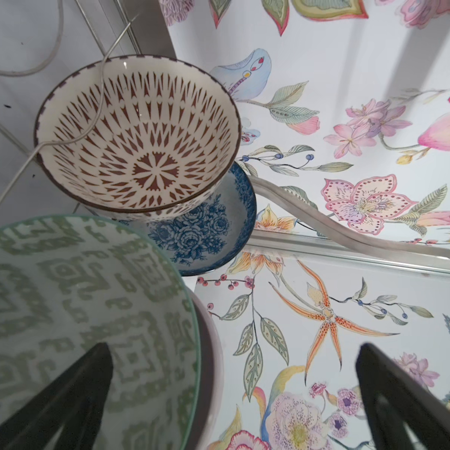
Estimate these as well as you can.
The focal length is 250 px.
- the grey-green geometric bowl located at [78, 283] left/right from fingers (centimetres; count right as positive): -8.3
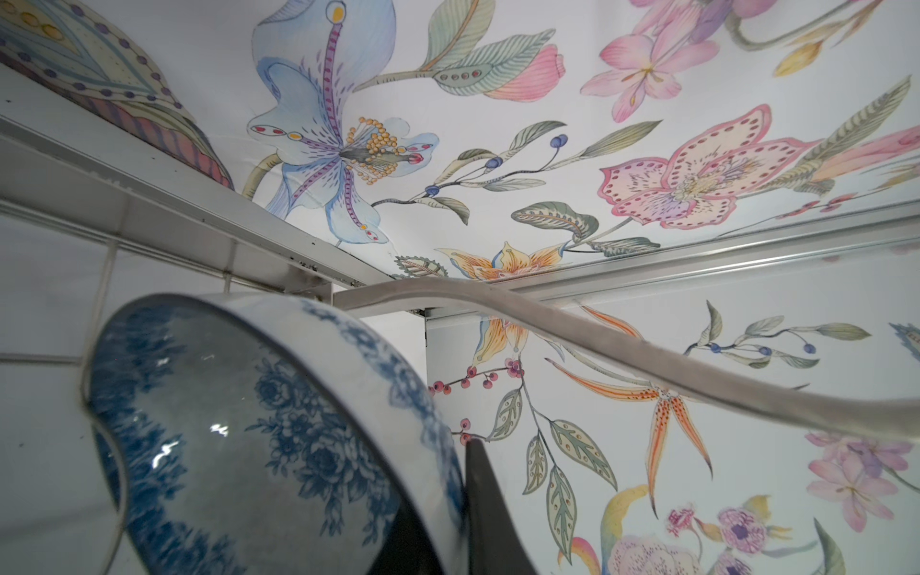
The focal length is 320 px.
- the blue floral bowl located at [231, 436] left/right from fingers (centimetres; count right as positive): -7.9
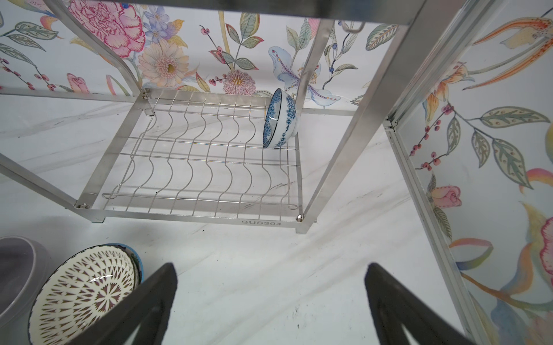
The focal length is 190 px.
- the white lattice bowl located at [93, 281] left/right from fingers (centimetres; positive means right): -26.0
